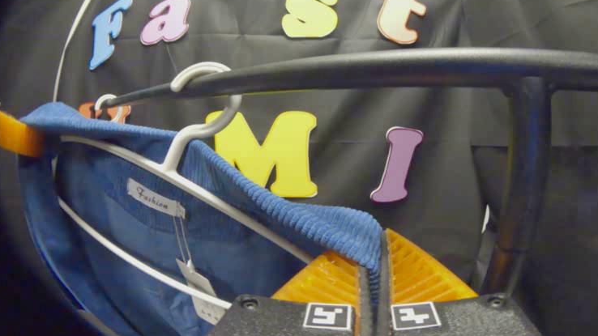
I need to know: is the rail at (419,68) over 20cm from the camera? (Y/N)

N

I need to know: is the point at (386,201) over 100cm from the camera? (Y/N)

N

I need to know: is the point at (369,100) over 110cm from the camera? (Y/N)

N

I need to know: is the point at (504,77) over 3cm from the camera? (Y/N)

Y

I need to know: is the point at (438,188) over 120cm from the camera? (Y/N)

N

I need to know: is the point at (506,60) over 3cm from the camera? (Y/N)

Y

